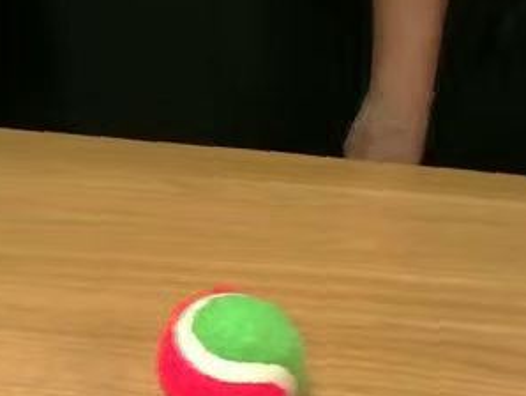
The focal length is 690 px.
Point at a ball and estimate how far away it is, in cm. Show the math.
Position in the image: (232, 350)
Edges: (157, 365), (302, 365)
Size in the image = 302 − 157 = 145 px
Actual size ≈ 6.1 cm
Depth = focal length × actual size / size in the image = 690 × 6.1 / 145 = 29.0 cm
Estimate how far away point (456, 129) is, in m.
0.667
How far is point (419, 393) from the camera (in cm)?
34.8
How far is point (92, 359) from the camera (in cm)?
35.5
